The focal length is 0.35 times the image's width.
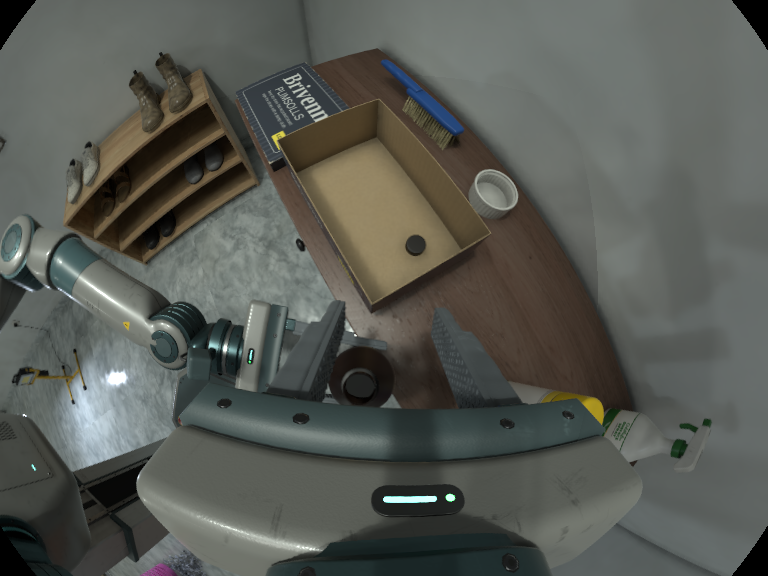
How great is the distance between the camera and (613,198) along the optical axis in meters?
0.324

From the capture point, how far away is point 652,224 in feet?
0.887

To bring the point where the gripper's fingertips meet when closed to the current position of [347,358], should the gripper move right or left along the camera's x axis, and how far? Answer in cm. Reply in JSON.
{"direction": "left", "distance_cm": 4.0}

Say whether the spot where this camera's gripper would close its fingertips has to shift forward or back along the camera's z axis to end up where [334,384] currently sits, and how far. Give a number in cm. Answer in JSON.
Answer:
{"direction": "forward", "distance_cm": 4.7}

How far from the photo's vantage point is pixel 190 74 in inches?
29.33

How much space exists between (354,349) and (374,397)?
0.200 ft

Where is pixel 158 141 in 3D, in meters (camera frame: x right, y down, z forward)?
(-1.140, -0.741, 0.896)

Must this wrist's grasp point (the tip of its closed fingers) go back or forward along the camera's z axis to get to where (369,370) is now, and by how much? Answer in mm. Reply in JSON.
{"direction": "forward", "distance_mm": 26}

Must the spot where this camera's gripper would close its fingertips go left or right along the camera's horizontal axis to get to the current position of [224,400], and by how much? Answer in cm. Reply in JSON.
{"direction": "left", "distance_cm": 5.1}

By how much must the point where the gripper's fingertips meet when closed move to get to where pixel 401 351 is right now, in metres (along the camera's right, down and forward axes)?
(0.024, 0.078, 0.221)

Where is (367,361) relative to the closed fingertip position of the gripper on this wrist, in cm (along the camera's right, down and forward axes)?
(-2.0, 4.7, 4.8)

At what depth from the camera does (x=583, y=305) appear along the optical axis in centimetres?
46.4

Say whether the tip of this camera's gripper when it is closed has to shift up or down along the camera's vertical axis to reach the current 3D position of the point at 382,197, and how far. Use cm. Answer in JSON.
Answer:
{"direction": "up", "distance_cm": 19.0}

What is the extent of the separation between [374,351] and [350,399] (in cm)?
6.8

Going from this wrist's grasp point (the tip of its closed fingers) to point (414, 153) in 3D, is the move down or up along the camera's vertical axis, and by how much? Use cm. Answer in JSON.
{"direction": "up", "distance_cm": 25.3}

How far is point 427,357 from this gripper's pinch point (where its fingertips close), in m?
0.248

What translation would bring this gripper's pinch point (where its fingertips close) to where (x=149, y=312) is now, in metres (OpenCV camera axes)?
(-0.273, 0.004, 0.023)

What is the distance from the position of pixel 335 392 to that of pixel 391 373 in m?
0.060

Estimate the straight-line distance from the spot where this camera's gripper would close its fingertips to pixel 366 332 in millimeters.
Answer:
232

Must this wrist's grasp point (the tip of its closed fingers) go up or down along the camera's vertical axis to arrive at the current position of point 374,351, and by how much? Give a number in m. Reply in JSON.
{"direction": "down", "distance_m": 0.042}
